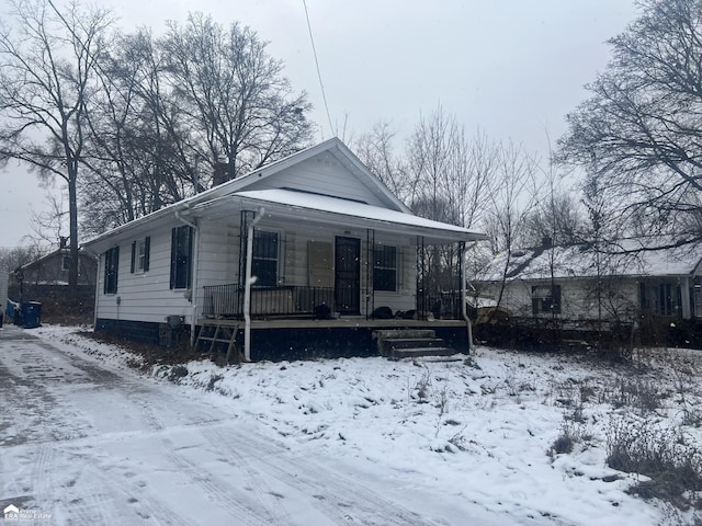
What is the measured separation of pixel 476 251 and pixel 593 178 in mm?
9428

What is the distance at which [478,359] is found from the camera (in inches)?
483

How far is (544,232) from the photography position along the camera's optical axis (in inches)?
822

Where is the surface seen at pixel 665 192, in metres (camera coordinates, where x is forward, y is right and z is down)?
(16.84, 10.16, -2.29)

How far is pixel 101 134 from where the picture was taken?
92.5 feet

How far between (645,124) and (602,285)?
18.1ft

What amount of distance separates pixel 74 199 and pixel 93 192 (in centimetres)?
233

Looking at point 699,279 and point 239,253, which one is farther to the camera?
point 699,279

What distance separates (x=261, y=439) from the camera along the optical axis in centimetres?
584

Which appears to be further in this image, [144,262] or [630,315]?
[630,315]

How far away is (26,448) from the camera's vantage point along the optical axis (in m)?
5.16

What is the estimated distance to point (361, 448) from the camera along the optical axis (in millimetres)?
5496

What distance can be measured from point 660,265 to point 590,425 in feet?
67.4

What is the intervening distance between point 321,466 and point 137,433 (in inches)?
92.2

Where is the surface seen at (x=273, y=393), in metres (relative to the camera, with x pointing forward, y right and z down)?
(7.58, -1.12, 1.91)

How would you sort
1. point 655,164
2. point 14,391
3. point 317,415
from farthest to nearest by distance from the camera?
point 655,164 → point 14,391 → point 317,415

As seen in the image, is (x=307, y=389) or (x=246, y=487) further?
(x=307, y=389)

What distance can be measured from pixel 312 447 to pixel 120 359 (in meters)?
8.52

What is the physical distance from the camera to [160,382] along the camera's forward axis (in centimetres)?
944

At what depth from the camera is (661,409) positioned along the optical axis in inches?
295

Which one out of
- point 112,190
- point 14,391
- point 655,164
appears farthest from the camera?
point 112,190

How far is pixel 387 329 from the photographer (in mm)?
12180

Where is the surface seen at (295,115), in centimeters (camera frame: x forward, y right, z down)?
(2838, -302, -803)
